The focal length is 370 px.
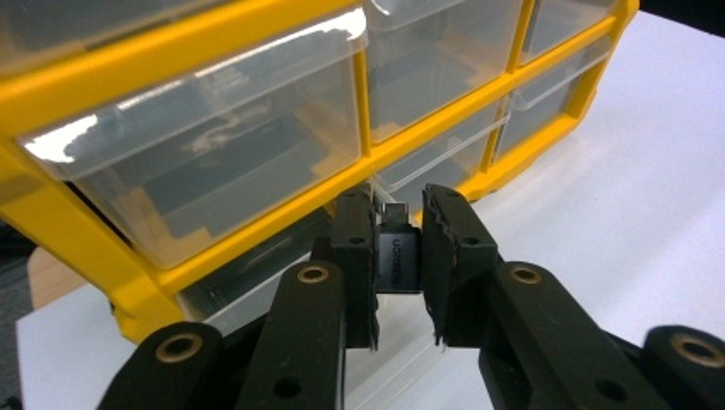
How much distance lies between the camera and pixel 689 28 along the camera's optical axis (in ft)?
1.576

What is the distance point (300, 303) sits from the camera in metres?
0.065

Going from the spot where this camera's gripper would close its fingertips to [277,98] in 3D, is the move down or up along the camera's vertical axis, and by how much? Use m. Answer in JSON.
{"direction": "up", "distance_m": 0.044}

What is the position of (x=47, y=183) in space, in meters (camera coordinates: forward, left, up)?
(0.110, 0.095, 0.007)

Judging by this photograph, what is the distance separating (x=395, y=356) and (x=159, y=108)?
8.33 inches

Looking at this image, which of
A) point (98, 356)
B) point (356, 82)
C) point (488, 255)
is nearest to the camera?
point (488, 255)

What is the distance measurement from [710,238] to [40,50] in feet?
1.369

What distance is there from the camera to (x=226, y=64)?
4.60 inches

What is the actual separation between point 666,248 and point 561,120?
14.0 centimetres

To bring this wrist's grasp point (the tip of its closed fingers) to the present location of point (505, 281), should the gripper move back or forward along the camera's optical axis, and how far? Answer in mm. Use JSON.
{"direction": "back", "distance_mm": 42}

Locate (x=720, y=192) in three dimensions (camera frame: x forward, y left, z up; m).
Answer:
(0.322, -0.312, 0.012)

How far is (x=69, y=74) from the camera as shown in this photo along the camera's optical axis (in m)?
0.097

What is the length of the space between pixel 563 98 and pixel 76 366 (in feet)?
1.445

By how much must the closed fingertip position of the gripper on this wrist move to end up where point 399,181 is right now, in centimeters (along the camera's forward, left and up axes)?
(11.2, -1.2, 1.6)

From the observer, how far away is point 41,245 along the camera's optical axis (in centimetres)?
12.1

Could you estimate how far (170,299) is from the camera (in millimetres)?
165

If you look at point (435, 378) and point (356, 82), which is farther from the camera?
point (435, 378)

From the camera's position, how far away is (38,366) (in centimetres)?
26.2

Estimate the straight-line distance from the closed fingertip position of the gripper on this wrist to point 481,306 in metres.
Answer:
0.042

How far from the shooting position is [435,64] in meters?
0.194

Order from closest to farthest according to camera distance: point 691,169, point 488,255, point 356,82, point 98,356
point 488,255 → point 356,82 → point 98,356 → point 691,169

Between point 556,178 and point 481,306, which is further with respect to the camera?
point 556,178

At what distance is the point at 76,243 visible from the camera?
127 mm

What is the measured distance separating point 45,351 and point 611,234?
444 mm

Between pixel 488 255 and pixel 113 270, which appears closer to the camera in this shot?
pixel 488 255

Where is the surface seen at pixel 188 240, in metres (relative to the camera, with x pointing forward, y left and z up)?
(0.162, 0.076, -0.015)

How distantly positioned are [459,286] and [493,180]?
10.23 inches
